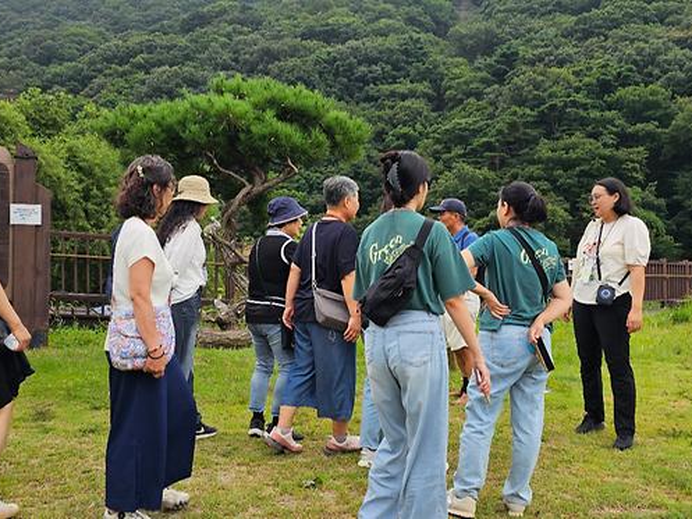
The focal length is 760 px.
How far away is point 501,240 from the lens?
3646 millimetres

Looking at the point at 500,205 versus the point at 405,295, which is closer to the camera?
the point at 405,295

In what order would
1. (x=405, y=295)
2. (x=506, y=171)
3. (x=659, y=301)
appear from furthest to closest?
1. (x=506, y=171)
2. (x=659, y=301)
3. (x=405, y=295)

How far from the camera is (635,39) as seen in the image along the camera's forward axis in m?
47.8

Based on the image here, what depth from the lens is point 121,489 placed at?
308 centimetres

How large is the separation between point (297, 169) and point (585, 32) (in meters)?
49.6

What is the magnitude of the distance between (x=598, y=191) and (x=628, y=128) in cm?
3384

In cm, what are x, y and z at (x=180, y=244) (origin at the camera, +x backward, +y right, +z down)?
(-421, -92, -8)

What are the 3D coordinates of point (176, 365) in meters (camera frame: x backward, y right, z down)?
(-3.32, -0.74, 0.46)

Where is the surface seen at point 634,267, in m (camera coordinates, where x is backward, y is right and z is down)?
(-4.67, 1.72, 0.05)

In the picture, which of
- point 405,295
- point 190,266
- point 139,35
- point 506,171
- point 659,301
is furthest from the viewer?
point 139,35

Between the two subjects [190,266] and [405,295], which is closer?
[405,295]

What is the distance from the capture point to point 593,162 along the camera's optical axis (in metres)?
32.4

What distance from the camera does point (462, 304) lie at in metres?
2.91

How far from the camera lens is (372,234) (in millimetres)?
3025

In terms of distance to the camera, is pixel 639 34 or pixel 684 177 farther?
pixel 639 34

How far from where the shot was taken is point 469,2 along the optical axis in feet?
258

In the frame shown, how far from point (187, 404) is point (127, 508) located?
19.3 inches

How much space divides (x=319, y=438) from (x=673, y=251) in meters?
29.9

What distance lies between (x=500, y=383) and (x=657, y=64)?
4271 cm

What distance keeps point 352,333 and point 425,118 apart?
39383 mm

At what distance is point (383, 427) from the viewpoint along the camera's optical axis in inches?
119

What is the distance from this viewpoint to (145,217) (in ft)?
10.5
